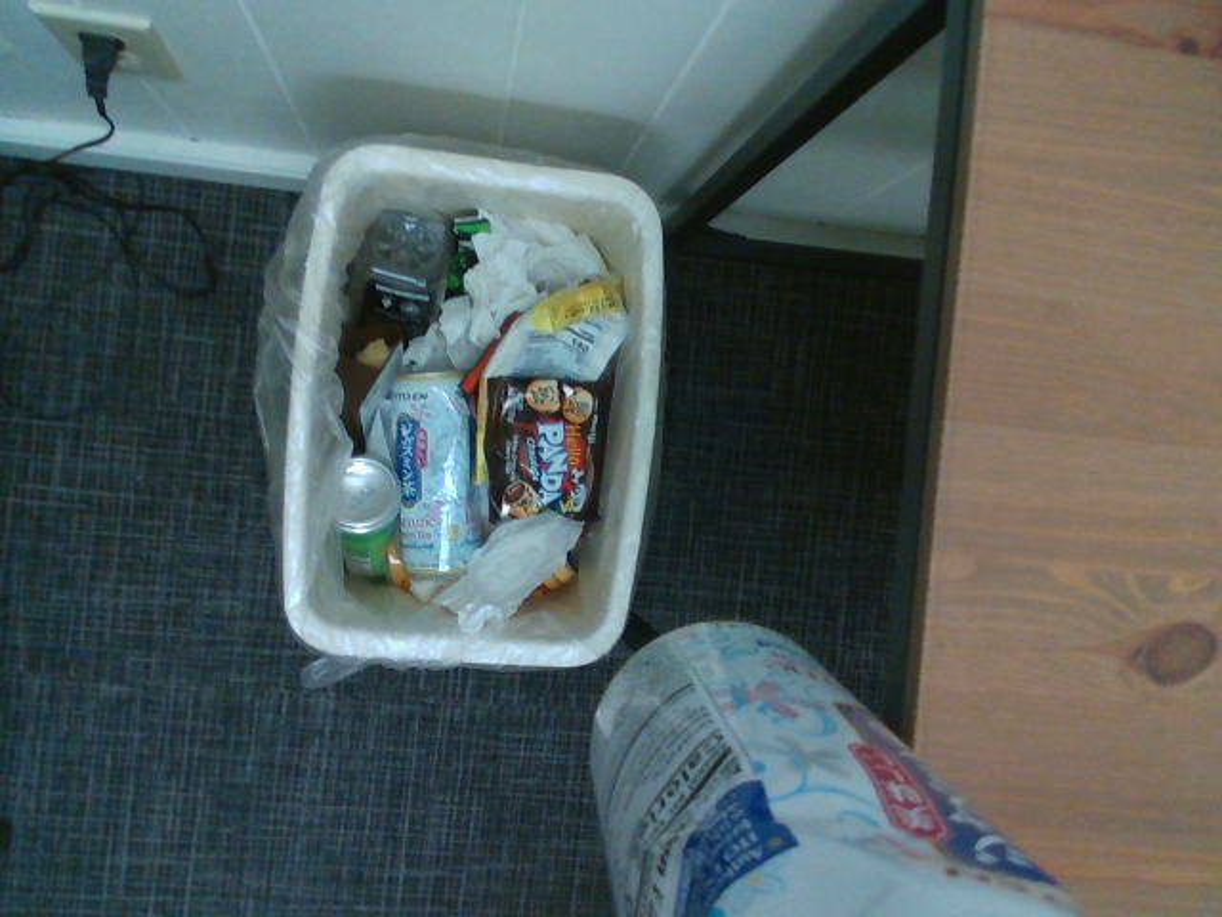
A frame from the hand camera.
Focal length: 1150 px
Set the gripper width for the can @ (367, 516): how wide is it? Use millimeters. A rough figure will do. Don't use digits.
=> thirty-six millimetres
